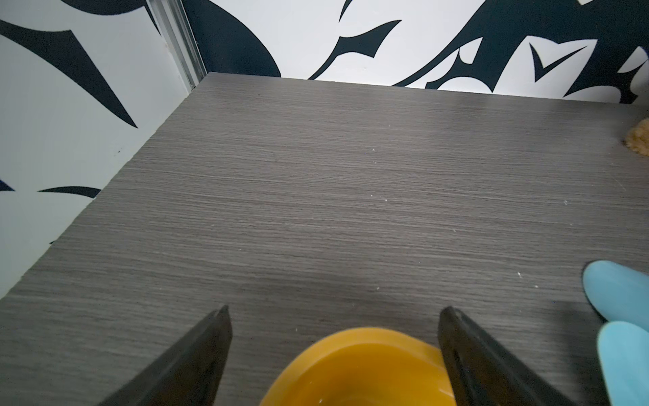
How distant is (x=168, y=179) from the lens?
0.778 ft

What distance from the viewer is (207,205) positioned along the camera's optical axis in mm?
215

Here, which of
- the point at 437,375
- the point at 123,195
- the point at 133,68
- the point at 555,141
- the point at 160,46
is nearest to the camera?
the point at 437,375

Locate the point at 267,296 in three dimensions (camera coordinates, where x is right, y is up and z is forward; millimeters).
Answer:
(-45, -67, 161)

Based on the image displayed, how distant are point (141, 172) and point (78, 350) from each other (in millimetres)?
162

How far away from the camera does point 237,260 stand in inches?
7.04

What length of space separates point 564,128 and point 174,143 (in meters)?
0.528

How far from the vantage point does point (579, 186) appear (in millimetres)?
248

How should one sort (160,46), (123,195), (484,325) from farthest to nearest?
1. (160,46)
2. (123,195)
3. (484,325)

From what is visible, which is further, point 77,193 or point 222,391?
point 77,193

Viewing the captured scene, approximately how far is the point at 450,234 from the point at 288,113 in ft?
0.826

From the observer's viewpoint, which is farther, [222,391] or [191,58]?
[191,58]

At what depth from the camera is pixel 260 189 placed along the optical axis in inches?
9.06

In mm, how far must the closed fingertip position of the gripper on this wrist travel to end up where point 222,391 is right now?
85

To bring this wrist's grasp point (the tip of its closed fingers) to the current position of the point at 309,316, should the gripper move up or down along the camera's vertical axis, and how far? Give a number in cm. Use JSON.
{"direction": "down", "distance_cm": 2.6}

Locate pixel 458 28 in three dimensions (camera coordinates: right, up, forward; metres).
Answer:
(0.195, 0.237, 0.344)

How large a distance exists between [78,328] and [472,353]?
221 millimetres

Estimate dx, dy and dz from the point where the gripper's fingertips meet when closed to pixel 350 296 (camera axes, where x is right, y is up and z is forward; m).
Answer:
(0.014, -0.018, 0.069)

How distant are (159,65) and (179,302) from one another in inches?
14.87

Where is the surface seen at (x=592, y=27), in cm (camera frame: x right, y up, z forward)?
(38.8, 23.3, 33.4)

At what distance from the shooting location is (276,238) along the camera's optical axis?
0.635 ft

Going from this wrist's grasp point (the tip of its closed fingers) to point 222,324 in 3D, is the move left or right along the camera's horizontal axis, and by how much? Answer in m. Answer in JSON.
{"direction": "left", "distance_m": 0.041}

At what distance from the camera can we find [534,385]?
0.169ft

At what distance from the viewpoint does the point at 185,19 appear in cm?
35.3

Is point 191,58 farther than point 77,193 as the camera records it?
Yes

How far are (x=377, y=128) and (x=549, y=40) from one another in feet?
1.011

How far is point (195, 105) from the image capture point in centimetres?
33.3
